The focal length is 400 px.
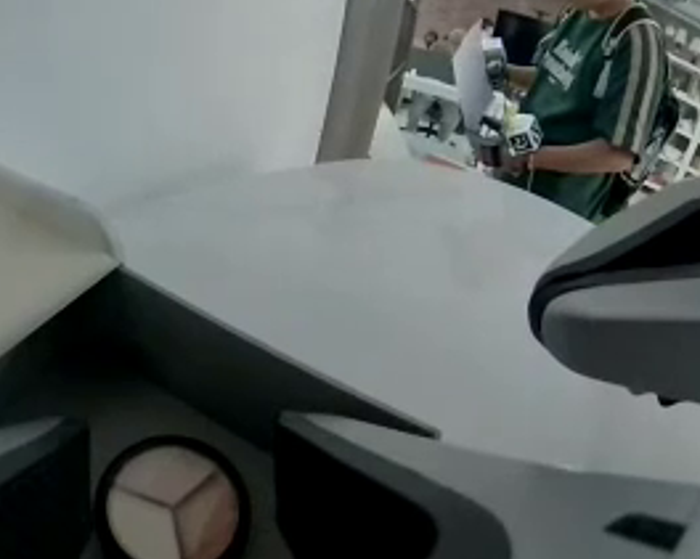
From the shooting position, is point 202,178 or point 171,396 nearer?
point 171,396

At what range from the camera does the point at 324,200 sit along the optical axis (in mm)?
352

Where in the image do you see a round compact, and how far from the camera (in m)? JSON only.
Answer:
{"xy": [173, 509], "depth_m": 0.110}

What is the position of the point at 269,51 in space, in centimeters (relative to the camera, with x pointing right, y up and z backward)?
(-9.7, 32.8, -52.1)

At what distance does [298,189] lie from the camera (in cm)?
36.0

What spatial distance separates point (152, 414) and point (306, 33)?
71.6 cm

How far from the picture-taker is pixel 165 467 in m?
0.12

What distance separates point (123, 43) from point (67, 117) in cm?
7.8

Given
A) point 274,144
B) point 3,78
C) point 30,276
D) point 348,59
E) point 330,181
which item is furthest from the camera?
point 348,59

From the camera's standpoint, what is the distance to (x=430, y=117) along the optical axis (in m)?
4.36

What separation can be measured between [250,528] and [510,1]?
6.34 meters

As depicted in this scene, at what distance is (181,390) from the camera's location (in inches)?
5.81

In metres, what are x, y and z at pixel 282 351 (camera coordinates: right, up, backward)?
(-0.020, -0.023, -0.126)

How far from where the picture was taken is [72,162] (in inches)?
9.08

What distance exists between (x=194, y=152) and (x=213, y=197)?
14.4cm

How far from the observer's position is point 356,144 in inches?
42.13

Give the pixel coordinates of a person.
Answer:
(592, 91)

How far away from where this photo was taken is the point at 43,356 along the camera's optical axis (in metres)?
0.12

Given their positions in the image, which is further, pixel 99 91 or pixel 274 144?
pixel 274 144
